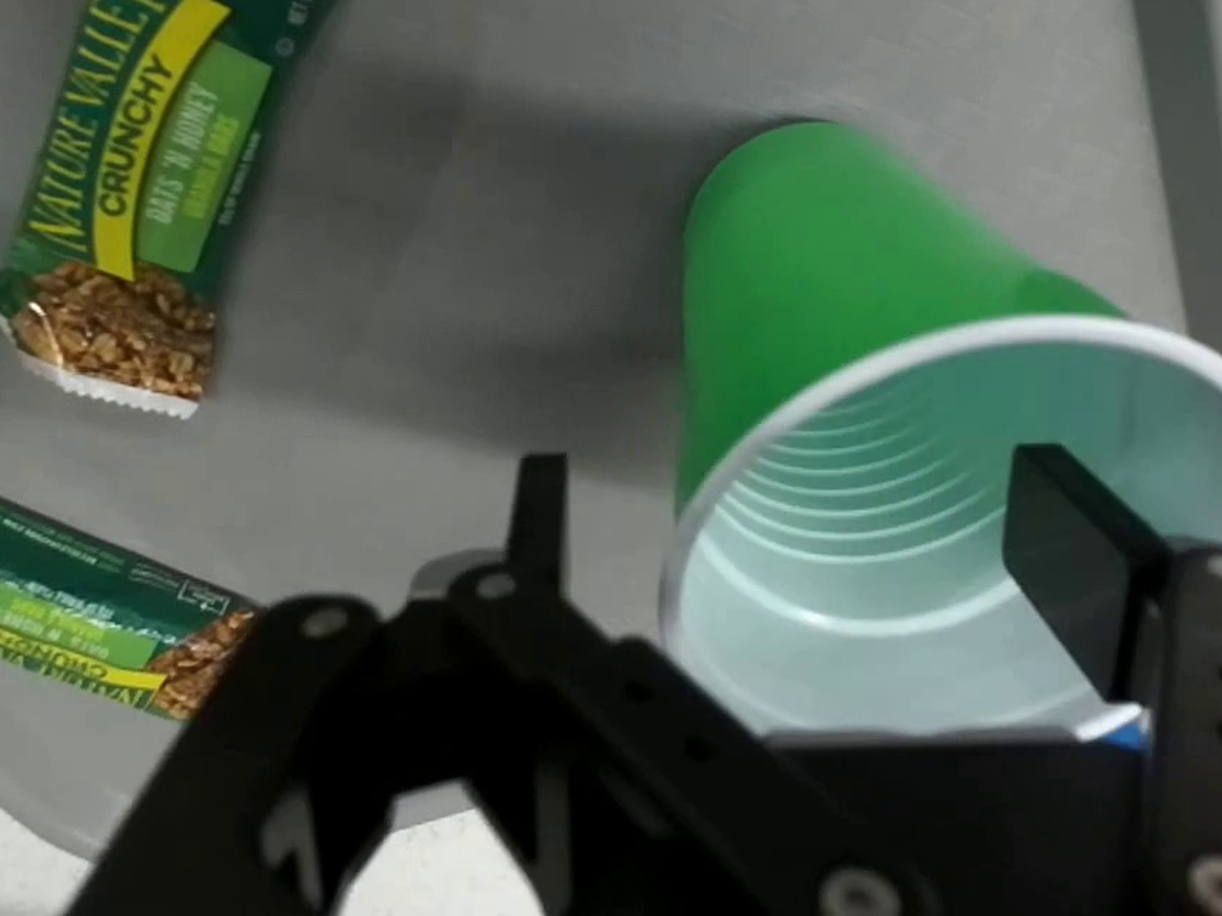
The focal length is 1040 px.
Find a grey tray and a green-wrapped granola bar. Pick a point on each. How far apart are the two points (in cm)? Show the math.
Grey tray: pixel (585, 30), depth ≈ 22.7 cm
Green-wrapped granola bar: pixel (20, 588), depth ≈ 28.3 cm
Difference in the image plane ≈ 20.3 cm
Depth difference = 28.3 − 22.7 = 5.6 cm
Straight-line distance = √(difference in the image plane² + depth difference²) = √(20.3² + 5.6²) = 21.1 cm
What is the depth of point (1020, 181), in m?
0.247
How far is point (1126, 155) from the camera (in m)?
0.244
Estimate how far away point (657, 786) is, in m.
0.081
